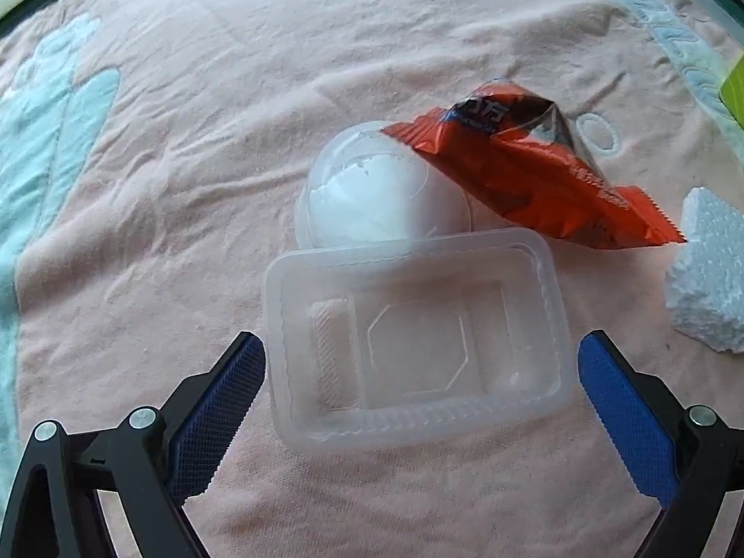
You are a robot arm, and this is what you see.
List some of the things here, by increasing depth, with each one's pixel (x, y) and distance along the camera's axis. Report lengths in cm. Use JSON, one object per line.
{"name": "red snack bag", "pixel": [510, 147], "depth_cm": 11.7}
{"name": "clear plastic container", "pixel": [401, 343], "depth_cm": 13.2}

